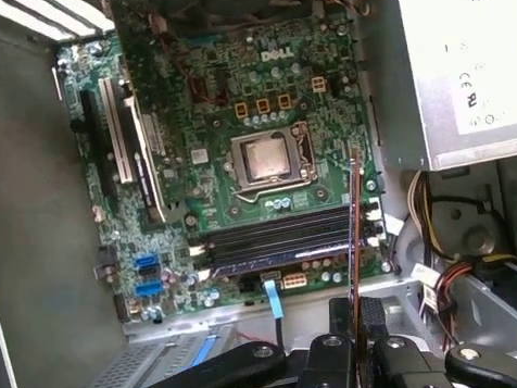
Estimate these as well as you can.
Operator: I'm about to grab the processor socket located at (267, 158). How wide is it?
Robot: 67 millimetres
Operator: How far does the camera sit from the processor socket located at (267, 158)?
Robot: 361 millimetres
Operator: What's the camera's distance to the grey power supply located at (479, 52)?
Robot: 221 millimetres
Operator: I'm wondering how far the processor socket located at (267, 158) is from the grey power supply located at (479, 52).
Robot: 194 millimetres
